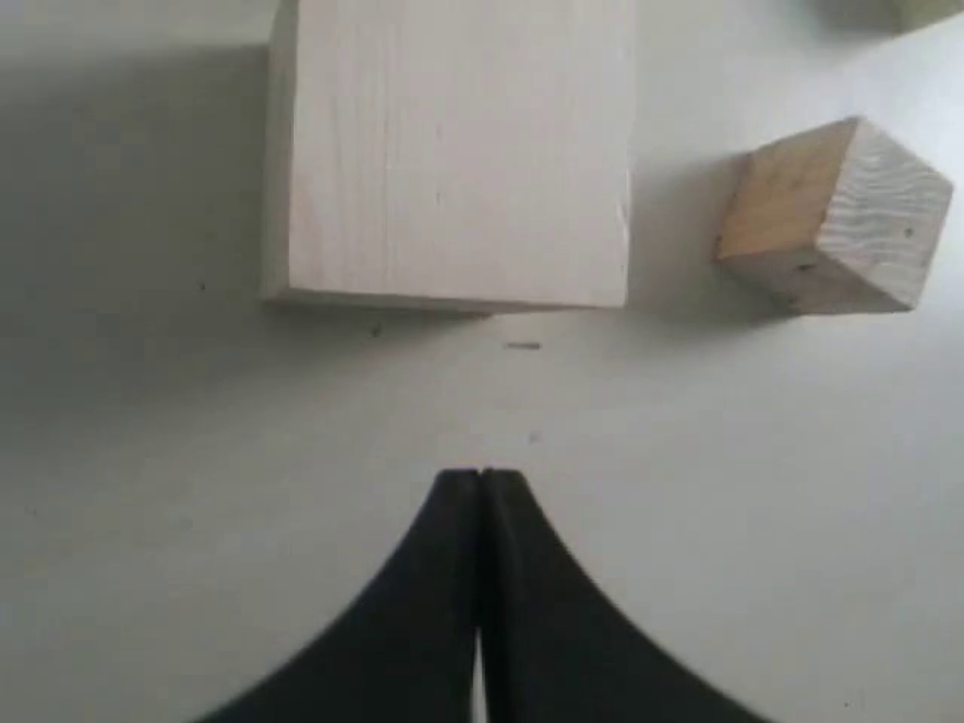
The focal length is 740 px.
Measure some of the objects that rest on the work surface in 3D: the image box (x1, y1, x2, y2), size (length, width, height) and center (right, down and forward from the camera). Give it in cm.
wooden block: [717, 117, 953, 313]; [5.1, 5.0, 4.9]; [12.2, -4.9, 26.8] cm

